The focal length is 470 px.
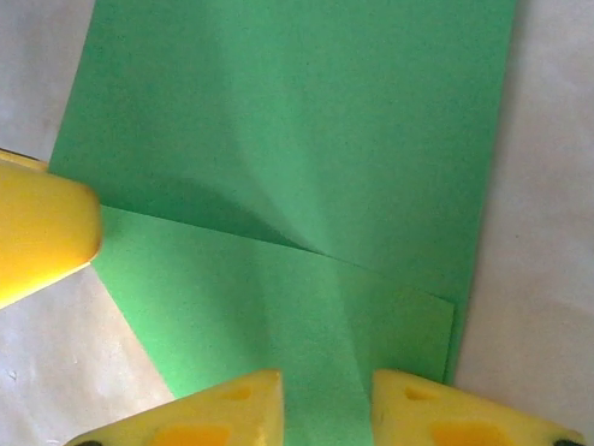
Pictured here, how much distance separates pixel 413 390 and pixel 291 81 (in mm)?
63

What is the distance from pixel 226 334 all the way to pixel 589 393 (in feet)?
0.244

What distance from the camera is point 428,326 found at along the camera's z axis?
0.282 ft

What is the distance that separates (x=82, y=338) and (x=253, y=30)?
0.374 feet

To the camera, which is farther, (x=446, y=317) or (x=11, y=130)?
(x=11, y=130)

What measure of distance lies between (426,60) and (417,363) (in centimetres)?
5.5

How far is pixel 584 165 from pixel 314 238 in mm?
51

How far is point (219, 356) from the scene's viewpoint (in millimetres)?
114

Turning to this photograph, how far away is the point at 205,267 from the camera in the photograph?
112mm

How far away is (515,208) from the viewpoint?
0.246 feet

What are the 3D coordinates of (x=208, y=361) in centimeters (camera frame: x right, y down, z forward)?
(-2.1, 3.3, 11.6)

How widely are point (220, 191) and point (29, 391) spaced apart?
0.133 metres

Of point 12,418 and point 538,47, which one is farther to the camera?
point 12,418

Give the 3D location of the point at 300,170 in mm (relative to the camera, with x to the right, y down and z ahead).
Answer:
(1, -11, 98)

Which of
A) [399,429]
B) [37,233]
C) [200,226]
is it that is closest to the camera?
[399,429]

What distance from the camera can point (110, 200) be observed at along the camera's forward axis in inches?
4.70

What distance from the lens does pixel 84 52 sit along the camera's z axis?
127 millimetres

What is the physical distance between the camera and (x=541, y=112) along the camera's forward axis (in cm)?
7.1

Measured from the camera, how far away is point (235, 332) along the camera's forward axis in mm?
110

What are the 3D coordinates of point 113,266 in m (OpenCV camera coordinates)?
(-0.046, 0.011, 0.123)

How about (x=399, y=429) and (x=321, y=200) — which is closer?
(x=399, y=429)

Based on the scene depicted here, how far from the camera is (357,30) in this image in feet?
0.283

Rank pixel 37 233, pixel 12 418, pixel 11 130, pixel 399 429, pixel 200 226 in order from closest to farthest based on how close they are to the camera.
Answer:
pixel 399 429 → pixel 37 233 → pixel 200 226 → pixel 11 130 → pixel 12 418
